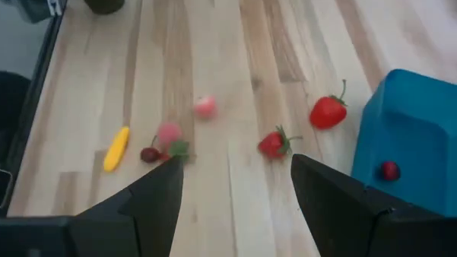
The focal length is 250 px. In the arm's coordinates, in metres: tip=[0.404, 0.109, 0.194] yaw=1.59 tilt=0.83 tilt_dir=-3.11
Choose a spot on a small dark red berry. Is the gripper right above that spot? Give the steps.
Small dark red berry: at (390, 169)
Going straight down, the gripper lands at: (225, 216)
Offset right in the image ~ 0.195 m
Offset up in the image ~ 0.050 m
Image right, in the arm's axes = (cos(yaw), sin(yaw)) = (cos(1.59), sin(1.59)) = (-0.019, 1.000)
Image up, in the arm's axes = (-sin(yaw), cos(yaw)) = (-1.000, -0.019)
Move = offset right * image right + offset up * image up = 0.195 * (-0.019, 1.000) + 0.050 * (-1.000, -0.019) = (-0.054, 0.194) m
Goal = tip + move = (0.404, 0.109) + (-0.054, 0.194) = (0.350, 0.303) m
Distance to move = sqrt((-0.054)**2 + 0.194**2) = 0.201 m
Lined up (within 0.02 m)? 0.201 >= 0.02, so no
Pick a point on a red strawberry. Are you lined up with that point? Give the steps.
Red strawberry: at (329, 112)
Going straight down, the gripper lands at: (225, 216)
Offset right in the image ~ 0.133 m
Offset up in the image ~ 0.122 m
Image right, in the arm's axes = (cos(yaw), sin(yaw)) = (cos(1.59), sin(1.59)) = (-0.019, 1.000)
Image up, in the arm's axes = (-sin(yaw), cos(yaw)) = (-1.000, -0.019)
Move = offset right * image right + offset up * image up = 0.133 * (-0.019, 1.000) + 0.122 * (-1.000, -0.019) = (-0.125, 0.131) m
Goal = tip + move = (0.404, 0.109) + (-0.125, 0.131) = (0.279, 0.240) m
Distance to move = sqrt((-0.125)**2 + 0.131**2) = 0.181 m
Lined up (within 0.02 m)? 0.181 >= 0.02, so no
